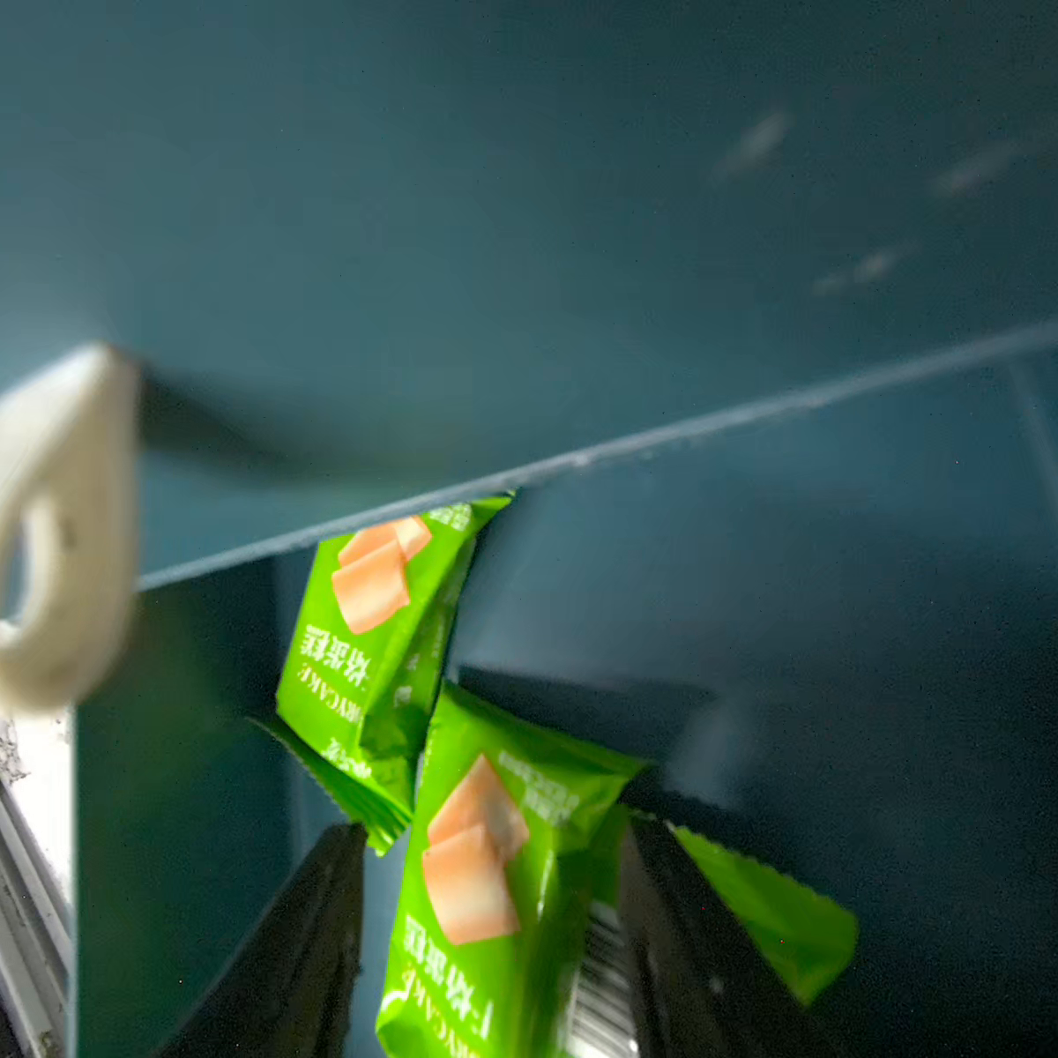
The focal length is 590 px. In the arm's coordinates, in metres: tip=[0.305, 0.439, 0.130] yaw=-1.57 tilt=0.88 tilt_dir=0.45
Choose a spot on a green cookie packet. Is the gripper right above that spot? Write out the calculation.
Green cookie packet: at (474, 880)
Where the gripper would land: (491, 859)
Error right in the image ≈ -0.003 m
Error up in the image ≈ -0.004 m
Image right, in the arm's axes = (cos(yaw), sin(yaw)) = (cos(-1.57), sin(-1.57)) = (0.001, -1.000)
Image up, in the arm's axes = (-sin(yaw), cos(yaw)) = (1.000, 0.001)
Move = error right · image right + error up · image up = -0.003 · (0.001, -1.000) + (-0.004) · (1.000, 0.001) = (-0.004, 0.003) m
Goal = tip + move = (0.305, 0.439) + (-0.004, 0.003) = (0.301, 0.442) m
Distance to move = √((-0.004)² + 0.003²) = 0.005 m
Lined up (within 0.02 m)? 0.005 < 0.02, so yes
